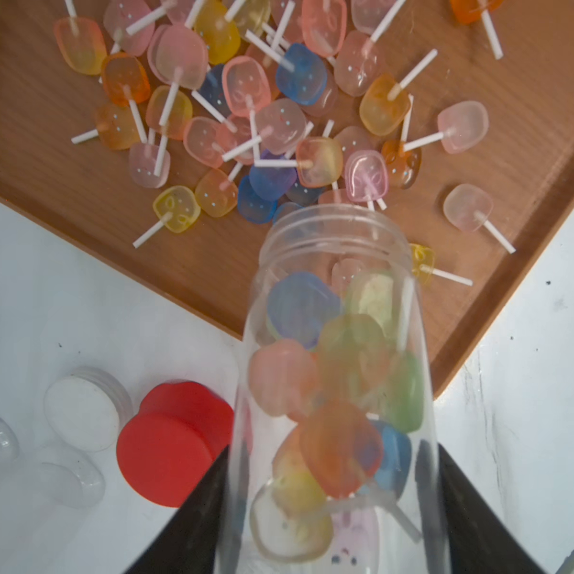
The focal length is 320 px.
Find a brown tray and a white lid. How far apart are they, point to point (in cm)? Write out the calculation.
Brown tray: at (566, 90), depth ≈ 15.0 cm
White lid: at (88, 401), depth ≈ 21.4 cm
Offset across the image ≈ 31.5 cm
Depth offset = 21.4 − 15.0 = 6.4 cm
Total distance = √(offset across the image² + depth offset²) = √(31.5² + 6.4²) = 32.1 cm
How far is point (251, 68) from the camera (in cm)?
14.8
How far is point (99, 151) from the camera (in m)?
0.178
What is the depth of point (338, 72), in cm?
15.4
